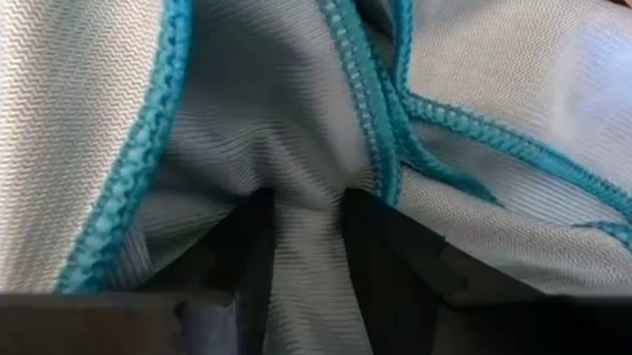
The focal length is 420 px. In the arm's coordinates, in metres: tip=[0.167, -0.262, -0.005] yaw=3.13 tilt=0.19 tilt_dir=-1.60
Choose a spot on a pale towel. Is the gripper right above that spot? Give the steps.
Pale towel: pixel (299, 201)
Where the gripper would land: (309, 206)
Gap right in the image ~ -0.003 m
Gap up in the image ~ 0.003 m
Image right, in the arm's axes = (cos(yaw), sin(yaw)) = (cos(3.13), sin(3.13)) = (-1.000, 0.012)
Image up, in the arm's axes = (-sin(yaw), cos(yaw)) = (-0.012, -1.000)
Move = gap right * image right + gap up * image up = -0.003 * (-1.000, 0.012) + 0.003 * (-0.012, -1.000) = (0.003, -0.003) m
Goal = tip + move = (0.167, -0.262) + (0.003, -0.003) = (0.170, -0.265) m
Distance to move = sqrt(0.003**2 + (-0.003)**2) = 0.004 m
Lined up (within 0.02 m)? 0.004 < 0.02, so yes
